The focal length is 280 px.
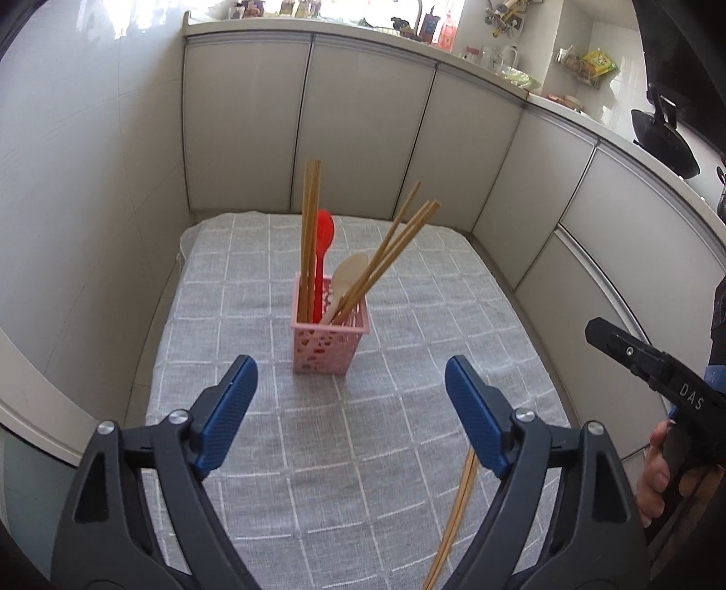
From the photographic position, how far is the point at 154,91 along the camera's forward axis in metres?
0.407

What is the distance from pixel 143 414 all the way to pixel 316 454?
0.462m

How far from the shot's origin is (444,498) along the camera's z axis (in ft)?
0.706

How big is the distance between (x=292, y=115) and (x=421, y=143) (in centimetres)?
41.2

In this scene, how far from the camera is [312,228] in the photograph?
0.267 m

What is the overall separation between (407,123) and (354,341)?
0.749 meters

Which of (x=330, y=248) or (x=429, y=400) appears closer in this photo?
(x=429, y=400)

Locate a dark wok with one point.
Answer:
(667, 136)

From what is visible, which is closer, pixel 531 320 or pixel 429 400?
pixel 429 400

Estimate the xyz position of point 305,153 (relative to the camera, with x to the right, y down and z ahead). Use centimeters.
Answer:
(-14.2, -40.5, 77.6)

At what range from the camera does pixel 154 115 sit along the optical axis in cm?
44.6

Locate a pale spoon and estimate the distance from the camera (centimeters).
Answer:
(347,277), 27.3 centimeters

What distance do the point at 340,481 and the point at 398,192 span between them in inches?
34.73

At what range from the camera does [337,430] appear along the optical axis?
0.840 feet

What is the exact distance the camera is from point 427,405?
29.5 centimetres

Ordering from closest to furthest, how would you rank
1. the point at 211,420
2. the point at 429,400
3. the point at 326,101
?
the point at 211,420 < the point at 429,400 < the point at 326,101

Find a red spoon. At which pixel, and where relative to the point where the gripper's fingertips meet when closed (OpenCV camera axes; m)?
(325, 241), offset (-0.027, -0.080, 0.150)

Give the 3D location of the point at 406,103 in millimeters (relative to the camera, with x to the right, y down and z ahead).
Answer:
(166, -545, 691)

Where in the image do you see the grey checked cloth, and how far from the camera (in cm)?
[363, 454], 24.2 cm

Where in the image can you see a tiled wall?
(68,182)

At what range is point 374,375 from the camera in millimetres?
314

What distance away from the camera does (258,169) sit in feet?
2.588

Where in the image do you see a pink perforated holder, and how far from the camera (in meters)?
(330,343), 0.261 meters
